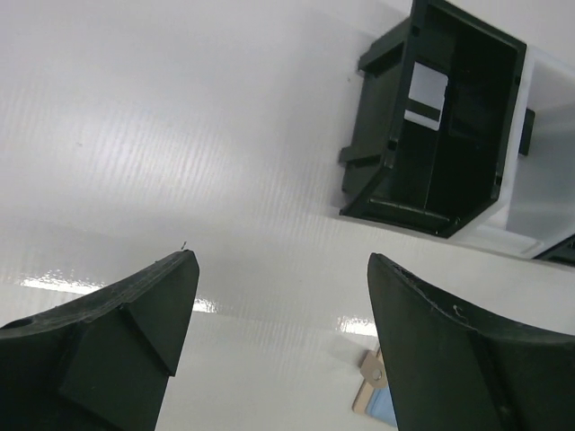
Is the distance from the camera to the point at (x=177, y=305) smaller than the distance from the camera to the point at (x=201, y=318)? Format: JSON

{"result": true}

Please compute the straight-line distance between the point at (x=435, y=187) and the point at (x=177, y=305). In millimeters, please. Format: JSON

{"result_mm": 298}

Guess how far the point at (x=311, y=329) is from the lens. In millimeters, please. Format: JSON

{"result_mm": 331}

How far into the scene is the point at (x=435, y=187), counting from the camera? In millimeters, please. Format: JSON

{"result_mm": 350}

Distance of the point at (x=330, y=384) from the lens? In millimeters, please. Format: JSON

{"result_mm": 340}

What is the depth value of the point at (x=453, y=223)? In millimeters, please. Format: JSON

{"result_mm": 325}

Need depth of the point at (x=326, y=259) from the camera. In millimeters, please. Format: JSON

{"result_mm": 332}

